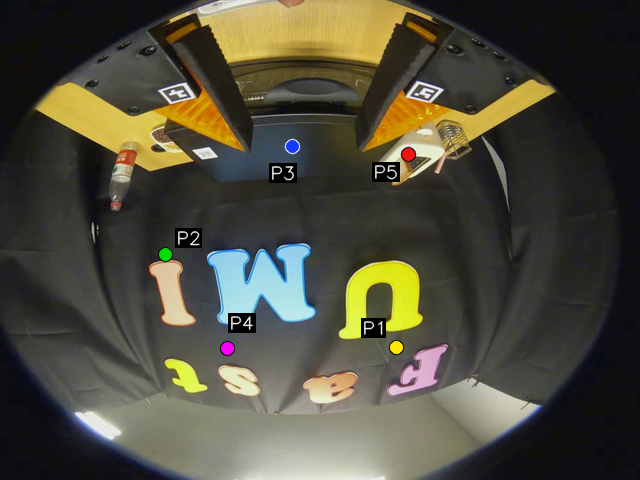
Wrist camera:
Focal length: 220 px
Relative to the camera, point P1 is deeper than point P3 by 0.406 m.
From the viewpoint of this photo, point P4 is 0.663 m away.
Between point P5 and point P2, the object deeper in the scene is point P2.
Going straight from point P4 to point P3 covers 0.798 m.
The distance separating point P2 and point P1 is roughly 0.966 m.
